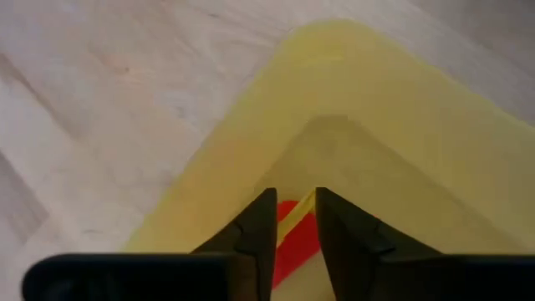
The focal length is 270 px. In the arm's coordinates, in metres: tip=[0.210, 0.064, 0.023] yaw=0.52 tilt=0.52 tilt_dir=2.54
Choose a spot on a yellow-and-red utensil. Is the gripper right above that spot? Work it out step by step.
Yellow-and-red utensil: pixel (287, 237)
Spot straight below the gripper: (305, 192)
Offset right in the image: about -0.007 m
Offset up in the image: about -0.021 m
Image right, in the arm's axes = (cos(yaw), sin(yaw)) = (cos(0.52), sin(0.52)) = (0.868, 0.497)
Image up, in the arm's axes = (-sin(yaw), cos(yaw)) = (-0.497, 0.868)
Move = offset right * image right + offset up * image up = -0.007 * (0.868, 0.497) + (-0.021) * (-0.497, 0.868) = (0.004, -0.022) m
Goal = tip + move = (0.210, 0.064) + (0.004, -0.022) = (0.214, 0.042) m
Length of the move = sqrt(0.004^2 + (-0.022)^2) = 0.022 m
Lined up (within 0.02 m)? 0.022 >= 0.02, so no
